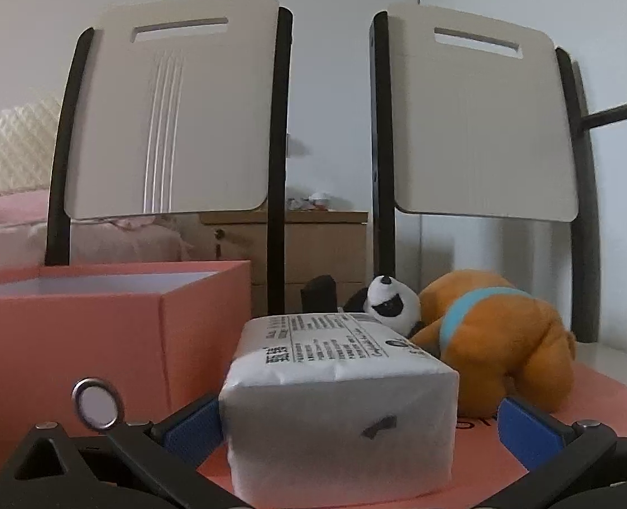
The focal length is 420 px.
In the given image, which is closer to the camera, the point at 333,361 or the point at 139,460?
the point at 139,460

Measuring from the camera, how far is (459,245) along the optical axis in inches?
44.02

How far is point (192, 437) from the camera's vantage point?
11.4 cm

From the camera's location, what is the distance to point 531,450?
3.94 inches

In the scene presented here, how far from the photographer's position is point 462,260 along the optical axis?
1090mm

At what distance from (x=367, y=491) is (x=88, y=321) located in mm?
133

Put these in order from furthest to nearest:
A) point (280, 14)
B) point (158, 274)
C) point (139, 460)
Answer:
point (280, 14), point (158, 274), point (139, 460)

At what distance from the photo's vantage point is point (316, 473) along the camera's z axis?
140 mm

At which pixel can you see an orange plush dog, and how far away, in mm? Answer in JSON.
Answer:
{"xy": [501, 336], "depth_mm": 225}

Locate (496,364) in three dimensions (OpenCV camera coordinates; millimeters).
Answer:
(107, 64, 223)

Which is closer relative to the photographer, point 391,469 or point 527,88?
point 391,469

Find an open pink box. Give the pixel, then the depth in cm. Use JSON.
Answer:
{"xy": [60, 347], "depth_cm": 15.6}

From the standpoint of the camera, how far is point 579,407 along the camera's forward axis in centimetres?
21.8

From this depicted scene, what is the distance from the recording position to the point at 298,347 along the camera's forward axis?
6.57 inches

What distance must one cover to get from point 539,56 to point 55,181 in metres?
0.75

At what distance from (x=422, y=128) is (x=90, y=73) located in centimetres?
48.9

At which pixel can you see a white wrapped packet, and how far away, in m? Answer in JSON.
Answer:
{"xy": [339, 403], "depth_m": 0.138}

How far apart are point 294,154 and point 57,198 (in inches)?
38.35

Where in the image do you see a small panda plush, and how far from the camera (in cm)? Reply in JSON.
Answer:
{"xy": [395, 306], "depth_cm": 32.2}

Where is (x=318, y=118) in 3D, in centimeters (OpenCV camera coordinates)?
(0.9, -47.1, 139.9)

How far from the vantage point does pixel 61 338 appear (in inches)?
6.13
